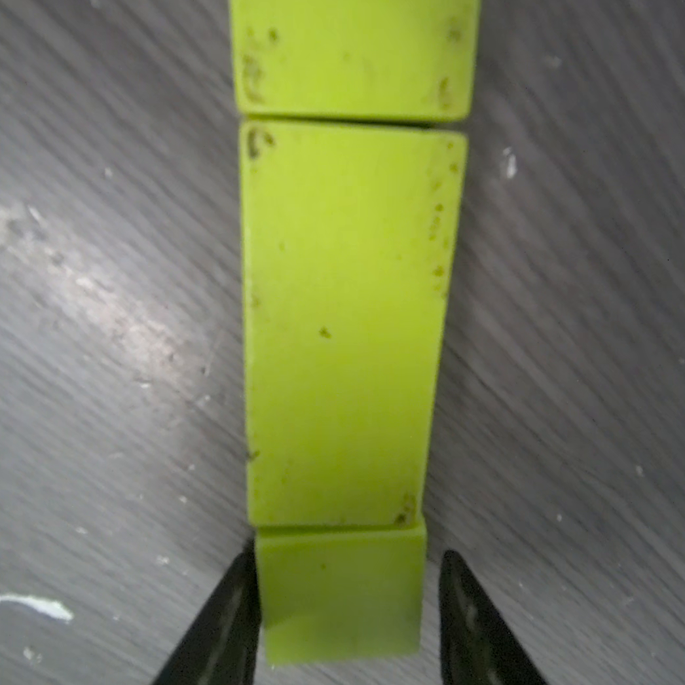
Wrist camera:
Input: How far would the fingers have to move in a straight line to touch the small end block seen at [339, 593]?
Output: Approx. 1.9 centimeters.
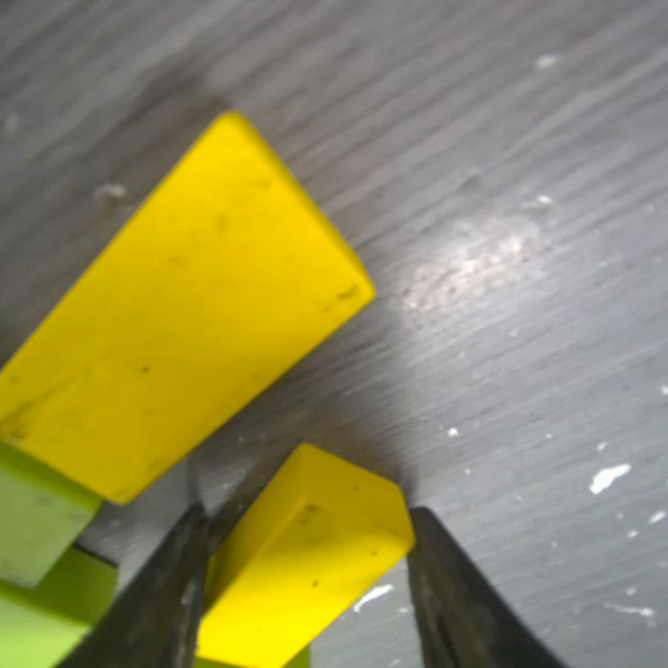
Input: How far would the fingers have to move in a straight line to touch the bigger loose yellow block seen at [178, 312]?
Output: Approx. 7.0 centimeters.
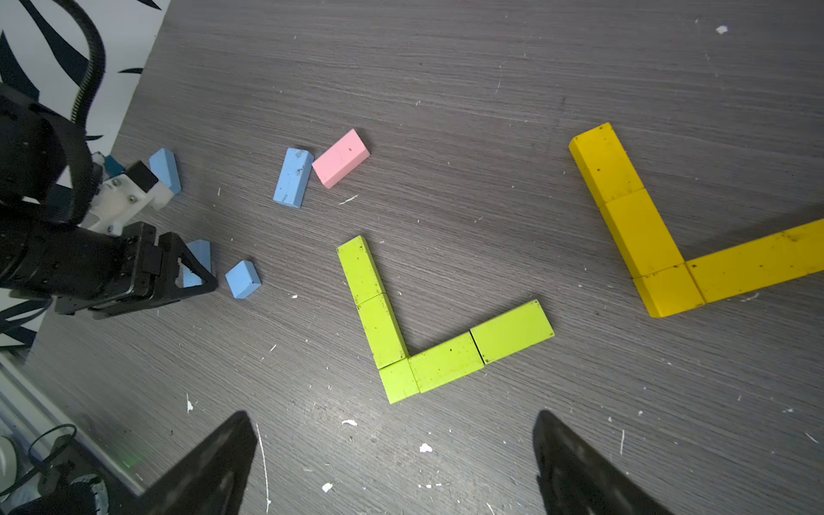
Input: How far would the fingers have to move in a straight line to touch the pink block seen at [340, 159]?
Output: Approx. 27.4 centimeters.
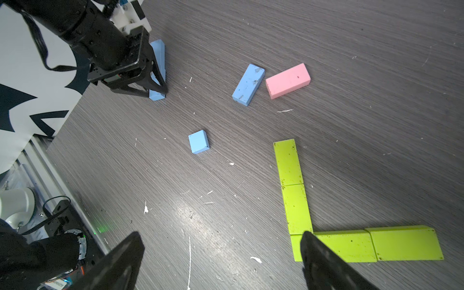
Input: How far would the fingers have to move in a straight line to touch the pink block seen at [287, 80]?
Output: Approx. 23.3 centimeters.
